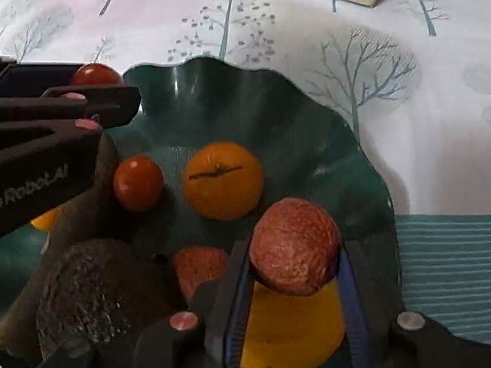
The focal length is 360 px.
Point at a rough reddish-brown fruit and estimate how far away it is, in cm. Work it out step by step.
Location: (295, 245)
Edges: (286, 294), (302, 199)
Size in pixels = √((302 − 286)² + (294 − 199)²) = 96 px
Physical size ≈ 3.0 cm
Distance = focal length × physical size / size in pixels = 360 × 3.0 / 96 = 11.2 cm
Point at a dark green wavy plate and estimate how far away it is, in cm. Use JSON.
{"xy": [235, 100], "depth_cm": 20.7}
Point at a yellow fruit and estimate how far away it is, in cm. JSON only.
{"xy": [294, 334], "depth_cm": 11.5}
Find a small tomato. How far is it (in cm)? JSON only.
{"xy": [138, 183], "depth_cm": 17.4}
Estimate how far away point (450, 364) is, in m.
0.061
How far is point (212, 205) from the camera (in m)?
0.163
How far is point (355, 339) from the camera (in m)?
0.081
